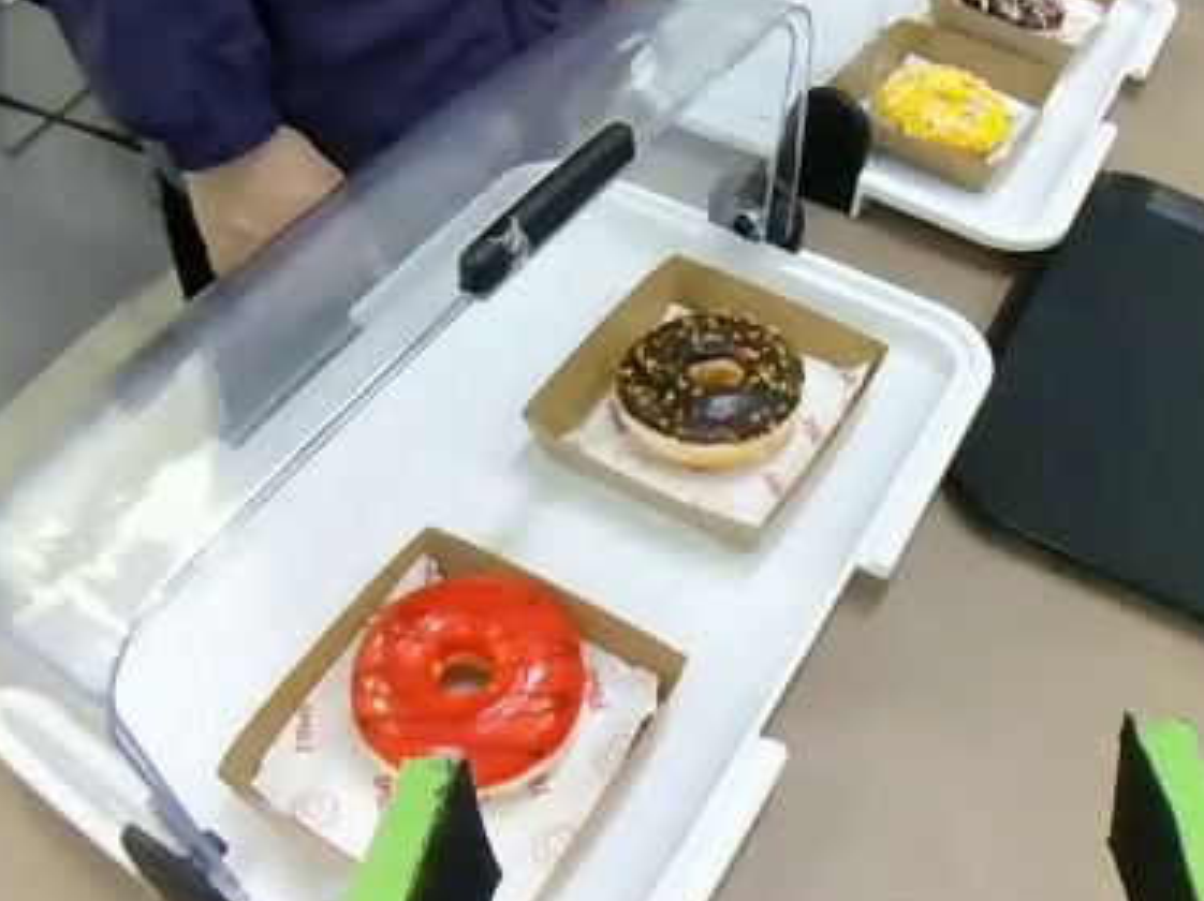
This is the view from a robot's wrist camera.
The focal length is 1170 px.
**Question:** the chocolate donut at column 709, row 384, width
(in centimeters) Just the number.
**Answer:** 9

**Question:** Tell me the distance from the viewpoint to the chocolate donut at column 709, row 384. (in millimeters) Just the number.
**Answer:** 570

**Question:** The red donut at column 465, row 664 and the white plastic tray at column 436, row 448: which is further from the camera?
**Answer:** white plastic tray

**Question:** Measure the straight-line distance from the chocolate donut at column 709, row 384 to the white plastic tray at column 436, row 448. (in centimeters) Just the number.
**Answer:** 14

